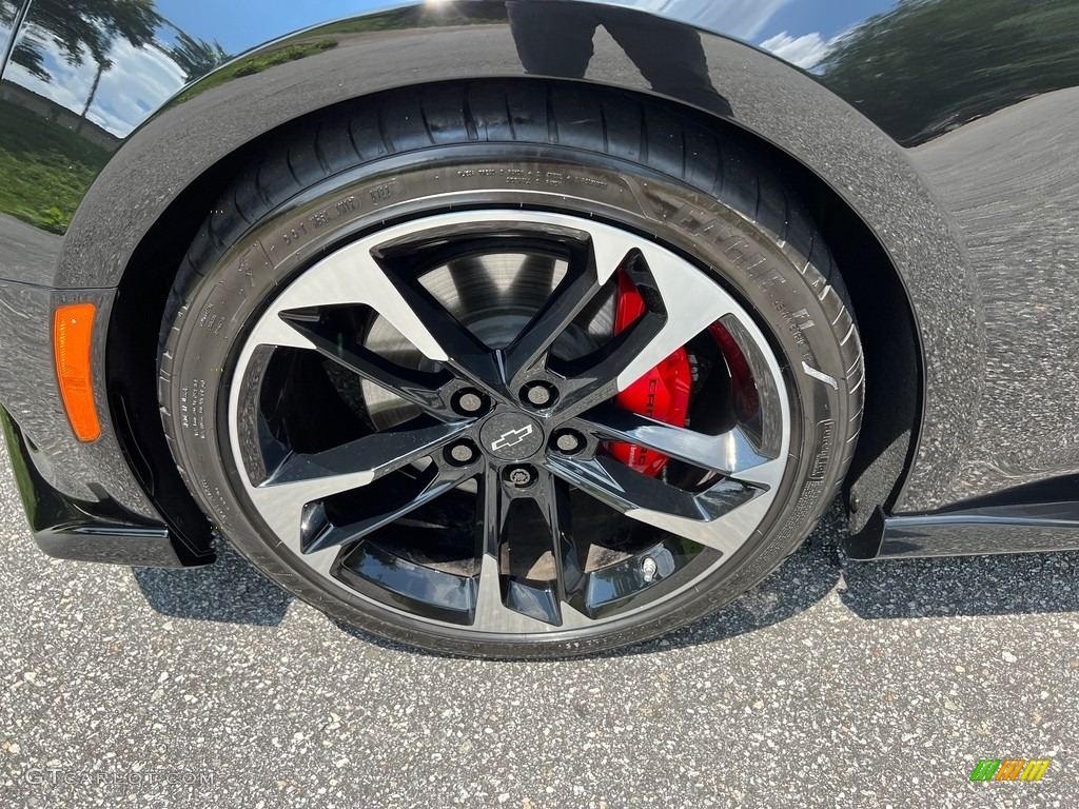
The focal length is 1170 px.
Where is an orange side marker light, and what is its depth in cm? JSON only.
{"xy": [76, 367], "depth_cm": 107.6}
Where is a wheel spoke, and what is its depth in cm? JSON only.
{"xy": [342, 472], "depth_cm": 115.2}
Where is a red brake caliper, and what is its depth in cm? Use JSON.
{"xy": [652, 387], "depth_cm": 121.2}
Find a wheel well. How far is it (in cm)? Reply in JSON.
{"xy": [818, 195], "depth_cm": 108.6}
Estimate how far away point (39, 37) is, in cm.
96.5
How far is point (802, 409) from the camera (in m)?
1.085
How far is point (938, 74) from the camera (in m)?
0.952
